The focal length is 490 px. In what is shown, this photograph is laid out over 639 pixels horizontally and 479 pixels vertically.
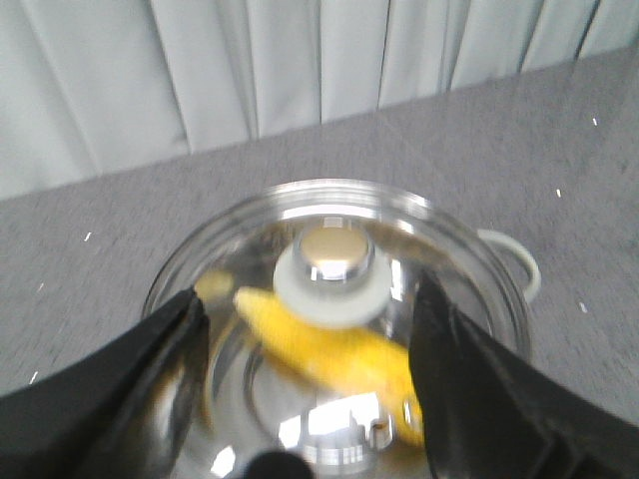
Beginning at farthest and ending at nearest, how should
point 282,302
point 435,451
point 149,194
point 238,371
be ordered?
point 149,194, point 238,371, point 282,302, point 435,451

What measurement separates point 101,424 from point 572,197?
61.0 centimetres

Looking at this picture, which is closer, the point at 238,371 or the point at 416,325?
the point at 416,325

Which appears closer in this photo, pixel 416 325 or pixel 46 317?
pixel 416 325

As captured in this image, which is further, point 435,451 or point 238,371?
point 238,371

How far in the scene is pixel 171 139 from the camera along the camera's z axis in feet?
2.057

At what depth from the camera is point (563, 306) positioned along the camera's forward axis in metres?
0.468

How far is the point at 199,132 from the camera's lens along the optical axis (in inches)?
24.99

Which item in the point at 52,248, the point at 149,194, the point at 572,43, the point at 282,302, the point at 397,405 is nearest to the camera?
the point at 282,302

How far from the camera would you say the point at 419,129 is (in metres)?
0.693

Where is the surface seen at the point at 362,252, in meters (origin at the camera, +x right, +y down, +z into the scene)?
(0.023, 0.019, 0.261)

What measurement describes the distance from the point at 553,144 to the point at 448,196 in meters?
0.190

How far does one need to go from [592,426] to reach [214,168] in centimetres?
59.9

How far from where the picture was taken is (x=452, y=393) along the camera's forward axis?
9.3 cm

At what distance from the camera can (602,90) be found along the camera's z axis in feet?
2.502

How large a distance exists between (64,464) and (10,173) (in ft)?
2.031

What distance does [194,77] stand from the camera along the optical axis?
1.898 ft

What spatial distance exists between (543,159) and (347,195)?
37.6 cm

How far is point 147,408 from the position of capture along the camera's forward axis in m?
0.083

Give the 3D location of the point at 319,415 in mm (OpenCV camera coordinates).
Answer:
(0, 135, 336)

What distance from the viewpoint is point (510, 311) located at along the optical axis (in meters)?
0.306

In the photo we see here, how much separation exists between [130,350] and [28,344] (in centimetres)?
44.1

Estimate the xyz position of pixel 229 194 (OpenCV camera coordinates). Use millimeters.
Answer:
(-111, -28, 595)
